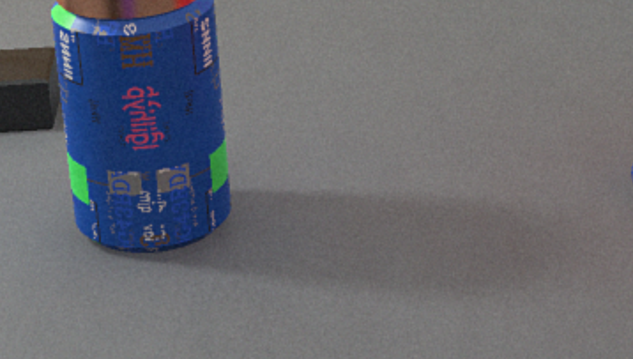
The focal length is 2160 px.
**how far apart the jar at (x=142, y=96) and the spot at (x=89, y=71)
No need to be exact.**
1 inch.

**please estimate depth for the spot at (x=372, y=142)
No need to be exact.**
46 inches.

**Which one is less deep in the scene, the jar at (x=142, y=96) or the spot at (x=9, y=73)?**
The jar at (x=142, y=96).

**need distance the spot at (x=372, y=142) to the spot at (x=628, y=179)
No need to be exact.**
6 inches.

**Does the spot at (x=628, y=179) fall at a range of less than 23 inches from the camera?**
No.

